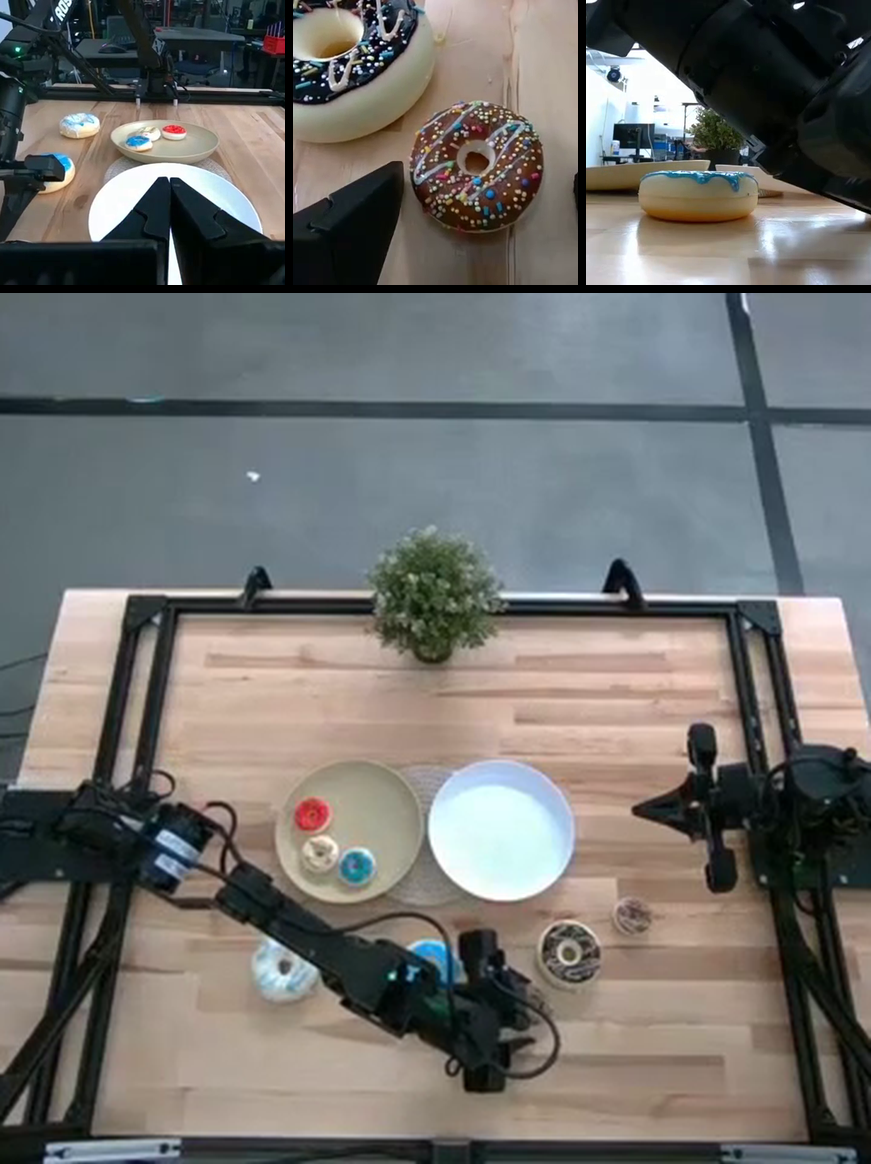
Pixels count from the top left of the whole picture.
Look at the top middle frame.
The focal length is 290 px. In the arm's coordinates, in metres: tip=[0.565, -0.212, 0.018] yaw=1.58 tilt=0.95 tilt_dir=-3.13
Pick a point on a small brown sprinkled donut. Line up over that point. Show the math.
Small brown sprinkled donut: pixel (478, 165)
Spot straight below the gripper: (493, 178)
Error right in the image ≈ -0.006 m
Error up in the image ≈ 0.001 m
Image right, in the arm's axes = (cos(yaw), sin(yaw)) = (cos(1.58), sin(1.58)) = (-0.009, 1.000)
Image up, in the arm's axes = (-sin(yaw), cos(yaw)) = (-1.000, -0.009)
Move = error right × image right + error up × image up = -0.006 × (-0.009, 1.000) + 0.001 × (-1.000, -0.009) = (-0.001, -0.006) m
New position = tip + move = (0.565, -0.212) + (-0.001, -0.006) = (0.564, -0.218) m
Length of the move = √((-0.001)² + (-0.006)²) = 0.006 m
Lined up before the move (within 0.02 m)? 0.006 < 0.02, so yes
